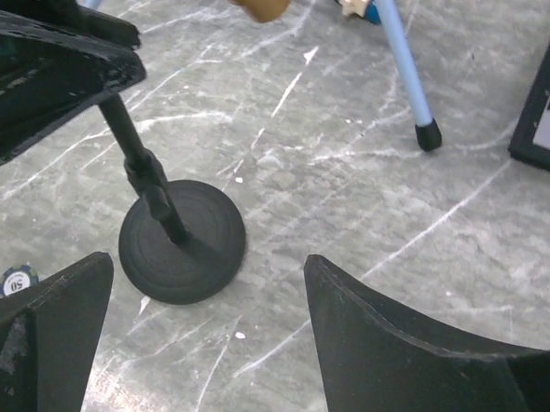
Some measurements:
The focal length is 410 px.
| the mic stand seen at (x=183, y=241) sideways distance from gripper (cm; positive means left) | 2.9 |
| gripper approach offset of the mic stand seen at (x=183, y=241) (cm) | 12.7 |
